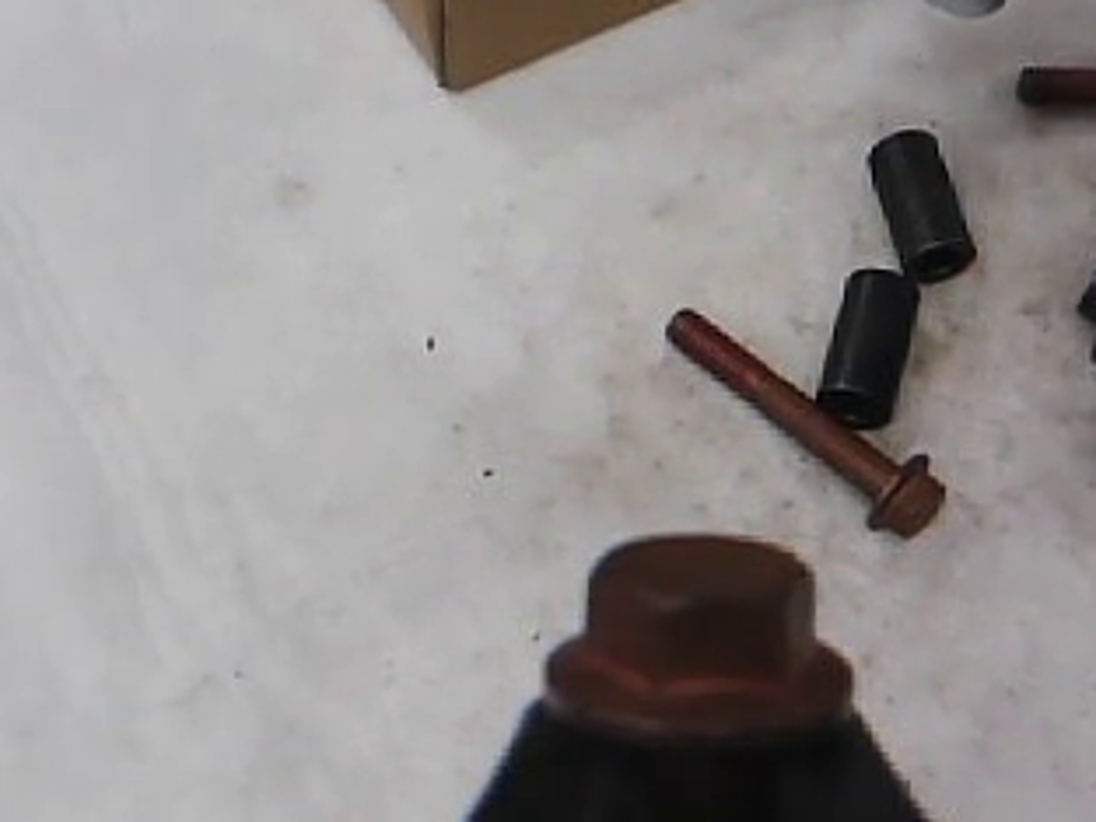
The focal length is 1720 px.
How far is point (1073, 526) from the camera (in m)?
0.38
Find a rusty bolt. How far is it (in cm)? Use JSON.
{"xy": [796, 421], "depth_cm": 37.9}
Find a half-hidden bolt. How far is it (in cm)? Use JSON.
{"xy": [1083, 92], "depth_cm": 43.6}
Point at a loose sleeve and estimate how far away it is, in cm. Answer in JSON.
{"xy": [926, 204], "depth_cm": 40.3}
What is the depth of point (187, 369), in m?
0.39
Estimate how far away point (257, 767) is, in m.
0.34
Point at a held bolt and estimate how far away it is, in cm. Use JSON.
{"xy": [698, 631], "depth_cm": 10.3}
